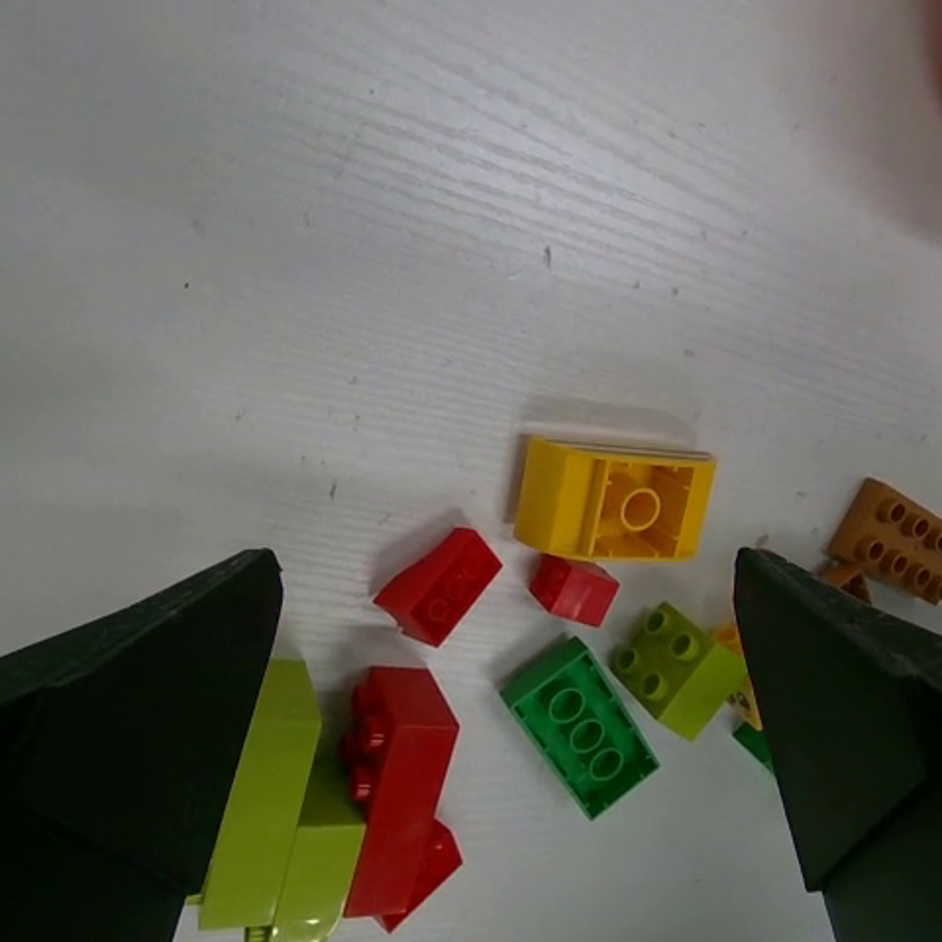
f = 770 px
The brown lego at pixel <889, 534> is the target; the vertical direction the green brick at pixel <562, 697> needs to travel in the image is up.
If the green brick at pixel <562, 697> were picked up and set down at the brown lego at pixel <889, 534>, it would have traveled across the image to the right.
